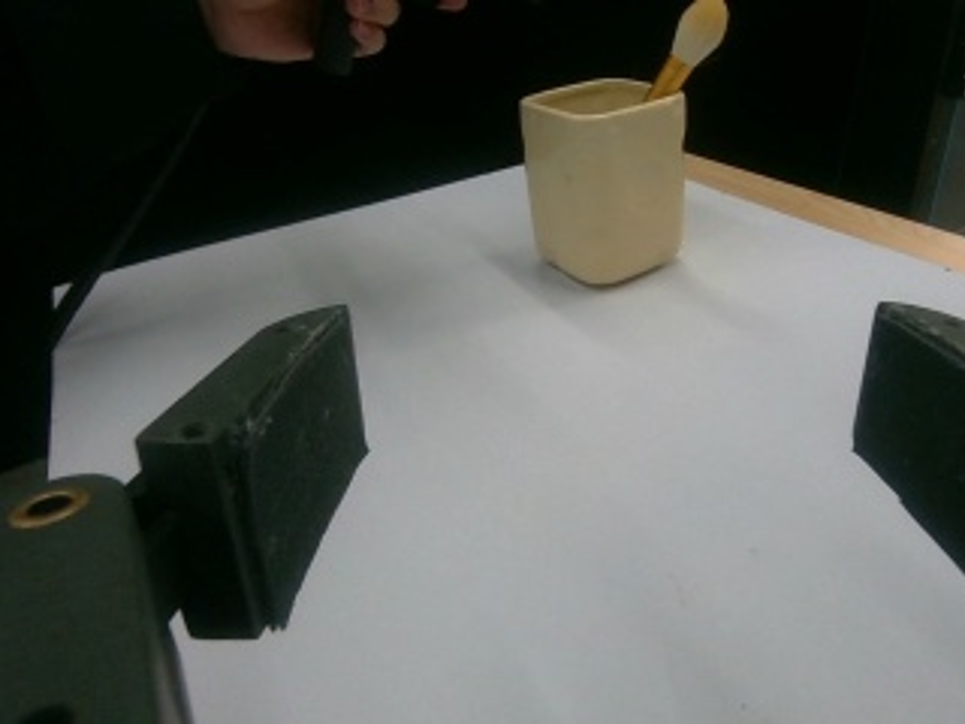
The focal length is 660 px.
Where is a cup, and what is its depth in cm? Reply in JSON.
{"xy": [601, 137], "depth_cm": 36.8}
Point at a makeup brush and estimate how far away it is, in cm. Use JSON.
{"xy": [689, 40], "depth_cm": 37.0}
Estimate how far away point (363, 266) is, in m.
0.494
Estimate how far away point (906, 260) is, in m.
0.433
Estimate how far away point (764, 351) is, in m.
0.355
